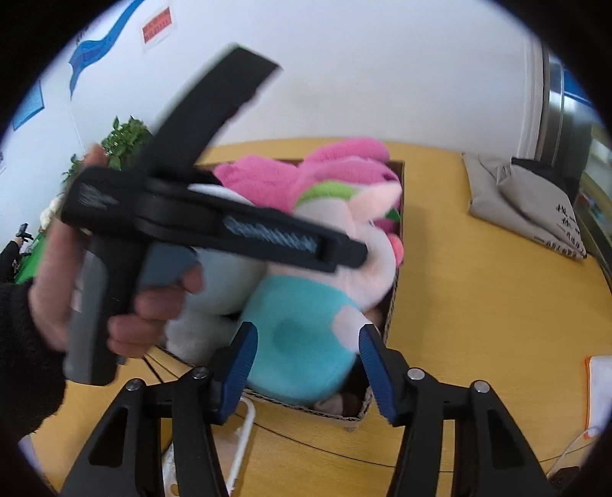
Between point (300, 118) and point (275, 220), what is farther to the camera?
point (300, 118)

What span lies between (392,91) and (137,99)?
1.266 meters

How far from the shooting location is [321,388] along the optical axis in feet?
0.422

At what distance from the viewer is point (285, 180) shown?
0.273 m

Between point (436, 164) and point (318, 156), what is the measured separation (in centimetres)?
38.2

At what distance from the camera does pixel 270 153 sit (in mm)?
656

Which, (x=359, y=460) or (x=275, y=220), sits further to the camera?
(x=359, y=460)

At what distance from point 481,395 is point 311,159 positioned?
33.2 centimetres

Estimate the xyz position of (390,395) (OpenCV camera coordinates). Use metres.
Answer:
(0.029, 0.045, 0.069)

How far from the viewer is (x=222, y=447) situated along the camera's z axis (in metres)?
0.160

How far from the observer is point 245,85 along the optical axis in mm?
72

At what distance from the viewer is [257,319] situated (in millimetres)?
158

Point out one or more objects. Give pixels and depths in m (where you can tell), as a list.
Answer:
- pink plush (344, 160): 0.233 m
- cardboard box (387, 312)
- pig (306, 332): 0.142 m
- yellow table (478, 306): 0.228 m

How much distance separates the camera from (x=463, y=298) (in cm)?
23.9

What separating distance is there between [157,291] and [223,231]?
62 mm

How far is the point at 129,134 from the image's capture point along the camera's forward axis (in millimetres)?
826

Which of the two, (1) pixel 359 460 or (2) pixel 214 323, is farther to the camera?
(2) pixel 214 323

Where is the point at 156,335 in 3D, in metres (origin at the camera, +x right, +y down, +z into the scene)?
(-0.082, 0.038, 0.105)
